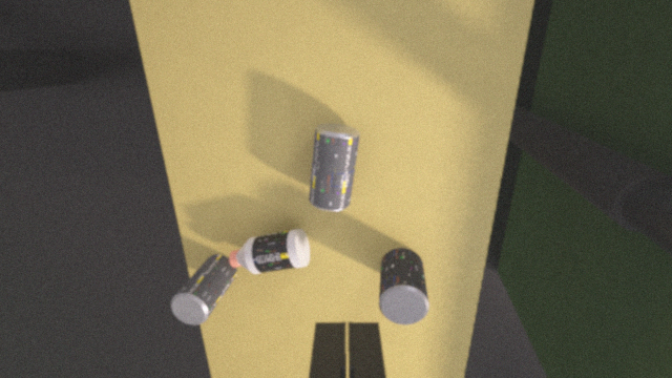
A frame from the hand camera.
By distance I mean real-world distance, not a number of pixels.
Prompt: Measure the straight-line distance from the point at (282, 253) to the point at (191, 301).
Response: 16.6 cm

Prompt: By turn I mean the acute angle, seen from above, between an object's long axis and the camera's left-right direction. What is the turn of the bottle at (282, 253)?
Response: 16°

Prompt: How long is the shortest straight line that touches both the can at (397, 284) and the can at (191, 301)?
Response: 27.9 cm

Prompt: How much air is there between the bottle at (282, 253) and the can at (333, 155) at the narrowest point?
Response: 6.6 cm

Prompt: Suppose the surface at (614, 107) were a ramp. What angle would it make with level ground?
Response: 90°

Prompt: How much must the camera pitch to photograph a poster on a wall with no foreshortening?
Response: 66°

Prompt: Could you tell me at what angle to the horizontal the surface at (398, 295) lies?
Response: 1°

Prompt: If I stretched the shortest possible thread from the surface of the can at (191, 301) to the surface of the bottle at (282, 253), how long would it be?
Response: 2.6 cm

